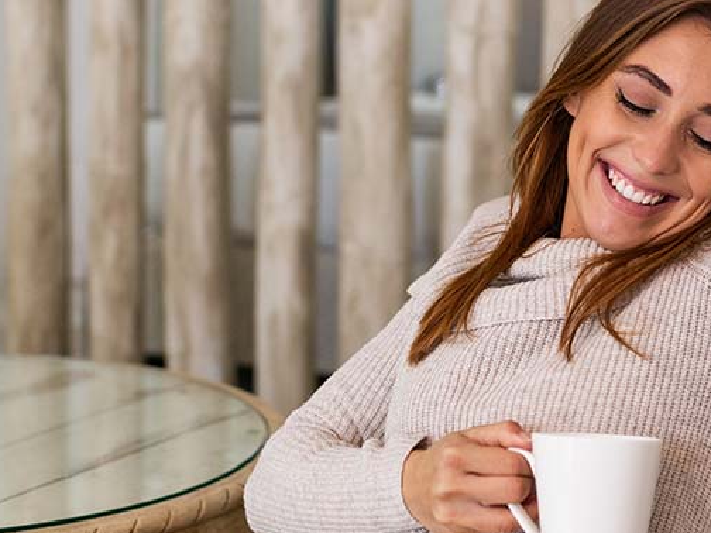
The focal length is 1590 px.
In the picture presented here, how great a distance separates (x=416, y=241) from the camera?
307cm

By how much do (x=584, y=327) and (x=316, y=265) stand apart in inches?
64.0

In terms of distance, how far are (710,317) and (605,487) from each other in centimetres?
34

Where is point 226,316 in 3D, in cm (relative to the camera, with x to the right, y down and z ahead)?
(-23, 9, 291)

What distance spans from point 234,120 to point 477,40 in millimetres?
951

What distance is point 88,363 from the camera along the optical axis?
2.10 m

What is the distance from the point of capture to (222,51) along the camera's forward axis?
2.81 meters

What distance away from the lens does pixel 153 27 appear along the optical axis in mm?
4250

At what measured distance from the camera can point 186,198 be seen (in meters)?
2.84

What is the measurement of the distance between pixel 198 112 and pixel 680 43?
5.24 feet

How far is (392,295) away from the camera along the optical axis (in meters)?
2.72

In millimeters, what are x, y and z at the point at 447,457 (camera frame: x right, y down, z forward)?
(67, 139, 1154)

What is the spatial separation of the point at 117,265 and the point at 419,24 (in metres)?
2.04

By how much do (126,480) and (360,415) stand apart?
0.91 ft

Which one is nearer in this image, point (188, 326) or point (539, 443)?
point (539, 443)

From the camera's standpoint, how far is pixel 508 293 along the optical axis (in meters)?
1.32

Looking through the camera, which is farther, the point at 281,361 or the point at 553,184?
the point at 281,361

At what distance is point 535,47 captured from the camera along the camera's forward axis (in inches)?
158

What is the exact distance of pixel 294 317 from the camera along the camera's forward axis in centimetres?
284

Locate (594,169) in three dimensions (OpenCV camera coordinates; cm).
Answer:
(21, -8, 136)

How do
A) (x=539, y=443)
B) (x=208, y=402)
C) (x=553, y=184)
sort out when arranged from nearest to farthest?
(x=539, y=443), (x=553, y=184), (x=208, y=402)

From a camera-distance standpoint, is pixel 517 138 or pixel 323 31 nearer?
pixel 517 138

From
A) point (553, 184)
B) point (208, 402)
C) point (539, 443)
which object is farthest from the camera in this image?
point (208, 402)
